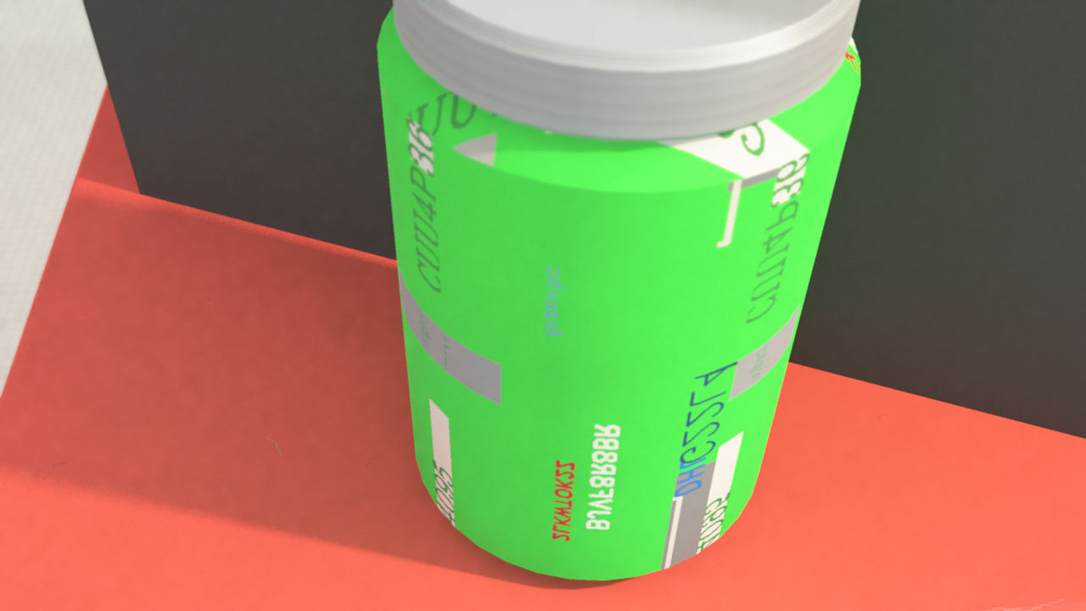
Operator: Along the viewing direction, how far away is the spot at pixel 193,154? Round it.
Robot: About 31cm.
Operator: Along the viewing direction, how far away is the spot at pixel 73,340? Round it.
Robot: About 28cm.
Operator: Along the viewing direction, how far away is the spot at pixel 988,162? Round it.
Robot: About 23cm.
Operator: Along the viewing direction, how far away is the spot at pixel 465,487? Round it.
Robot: About 22cm.
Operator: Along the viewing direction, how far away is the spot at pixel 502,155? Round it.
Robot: About 16cm.
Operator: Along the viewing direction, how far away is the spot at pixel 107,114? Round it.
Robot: About 36cm.
